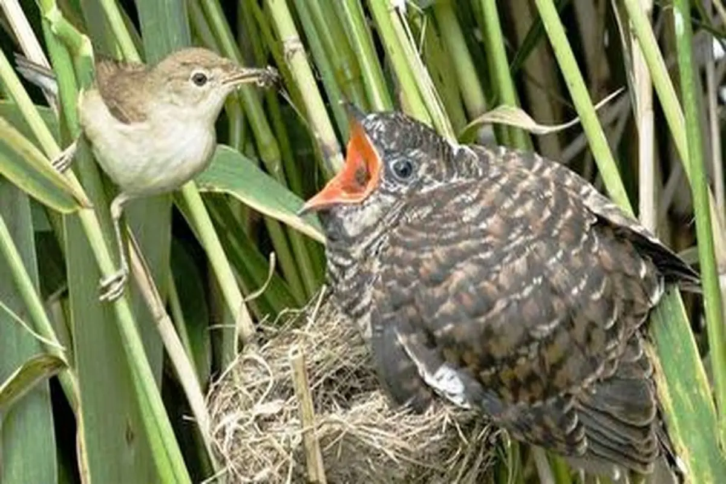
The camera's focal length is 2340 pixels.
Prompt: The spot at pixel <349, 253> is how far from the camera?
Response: Along the camera's viewing axis, the spot at pixel <349, 253> is 1.05 meters out.

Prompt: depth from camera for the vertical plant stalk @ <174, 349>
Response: The depth at the vertical plant stalk @ <174, 349> is 0.99 meters.

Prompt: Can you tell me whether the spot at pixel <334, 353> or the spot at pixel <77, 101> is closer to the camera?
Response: Between the spot at pixel <334, 353> and the spot at pixel <77, 101>, the lens is nearest to the spot at pixel <77, 101>.

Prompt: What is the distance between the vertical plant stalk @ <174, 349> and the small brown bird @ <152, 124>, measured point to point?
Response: In the real scene, the vertical plant stalk @ <174, 349> and the small brown bird @ <152, 124> are separated by 0.10 meters, point to point.

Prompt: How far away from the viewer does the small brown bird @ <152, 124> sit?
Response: Looking through the camera, the small brown bird @ <152, 124> is about 0.96 meters away.

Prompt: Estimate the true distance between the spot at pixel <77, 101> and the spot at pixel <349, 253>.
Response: The estimated distance from the spot at pixel <349, 253> to the spot at pixel <77, 101> is 0.18 meters.

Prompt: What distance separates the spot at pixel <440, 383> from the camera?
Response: The camera's distance to the spot at pixel <440, 383> comes out to 1.02 meters.

